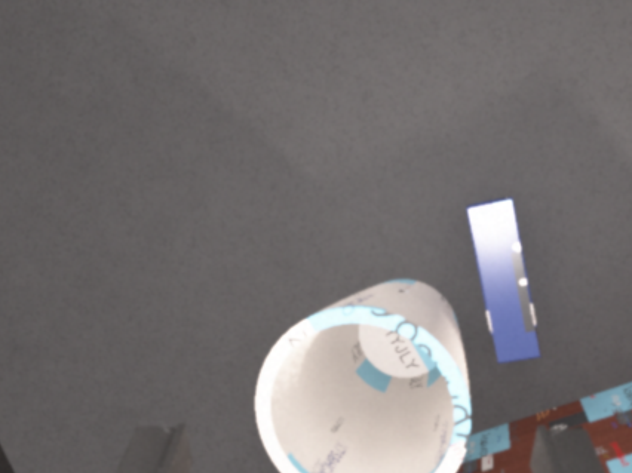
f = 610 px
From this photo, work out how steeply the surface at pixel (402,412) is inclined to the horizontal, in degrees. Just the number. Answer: 85
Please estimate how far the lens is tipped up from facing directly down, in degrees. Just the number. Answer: 17
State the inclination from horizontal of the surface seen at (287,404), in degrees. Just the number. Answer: 87
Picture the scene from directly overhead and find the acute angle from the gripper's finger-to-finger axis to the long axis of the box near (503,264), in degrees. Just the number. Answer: 77
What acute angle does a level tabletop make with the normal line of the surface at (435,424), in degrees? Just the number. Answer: 4
